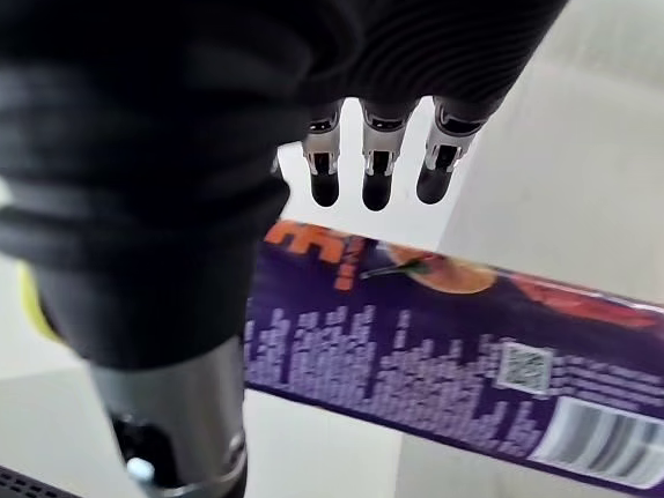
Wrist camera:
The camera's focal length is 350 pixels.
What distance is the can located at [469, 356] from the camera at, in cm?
11
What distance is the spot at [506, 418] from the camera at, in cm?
11
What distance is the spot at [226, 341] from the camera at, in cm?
6
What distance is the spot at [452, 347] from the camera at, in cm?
11
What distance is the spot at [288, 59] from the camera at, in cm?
5
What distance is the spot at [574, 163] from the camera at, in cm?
29
